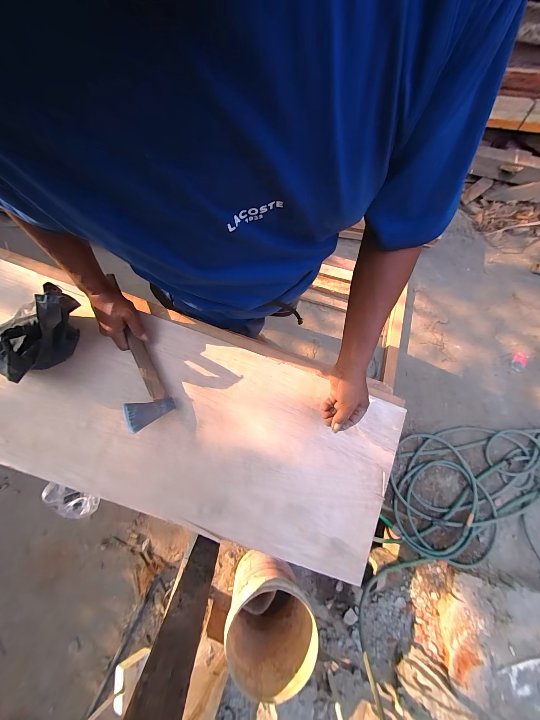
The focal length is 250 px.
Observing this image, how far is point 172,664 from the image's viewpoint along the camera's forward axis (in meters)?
0.301

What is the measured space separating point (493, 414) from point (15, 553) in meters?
2.403

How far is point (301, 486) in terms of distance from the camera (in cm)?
56.3

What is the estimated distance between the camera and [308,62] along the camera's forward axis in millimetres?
149

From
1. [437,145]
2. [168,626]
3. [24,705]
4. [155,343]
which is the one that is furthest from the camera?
[24,705]

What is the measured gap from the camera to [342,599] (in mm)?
1140

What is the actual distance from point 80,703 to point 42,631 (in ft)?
1.083

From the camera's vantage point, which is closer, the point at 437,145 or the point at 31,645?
the point at 437,145

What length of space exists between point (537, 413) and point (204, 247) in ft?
6.199

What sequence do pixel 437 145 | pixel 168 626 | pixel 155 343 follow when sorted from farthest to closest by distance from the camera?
pixel 155 343, pixel 168 626, pixel 437 145

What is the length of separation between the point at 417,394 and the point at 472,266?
849 millimetres

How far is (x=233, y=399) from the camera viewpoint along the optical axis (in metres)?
0.584

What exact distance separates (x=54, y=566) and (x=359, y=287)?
169.9 cm

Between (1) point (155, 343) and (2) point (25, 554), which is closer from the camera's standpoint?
(1) point (155, 343)

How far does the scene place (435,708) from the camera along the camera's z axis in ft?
3.057

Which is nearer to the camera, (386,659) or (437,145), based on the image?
(437,145)

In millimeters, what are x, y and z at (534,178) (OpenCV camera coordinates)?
(1509, -1036, 1428)

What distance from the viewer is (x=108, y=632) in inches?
43.62

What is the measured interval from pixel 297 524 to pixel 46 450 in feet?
1.849

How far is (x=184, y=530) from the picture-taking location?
4.050 ft

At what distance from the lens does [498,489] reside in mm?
1249

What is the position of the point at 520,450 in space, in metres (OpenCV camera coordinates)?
(1.272, 0.458, 1.273)

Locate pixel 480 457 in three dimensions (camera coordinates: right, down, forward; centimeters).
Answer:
(107.1, 49.5, 127.0)
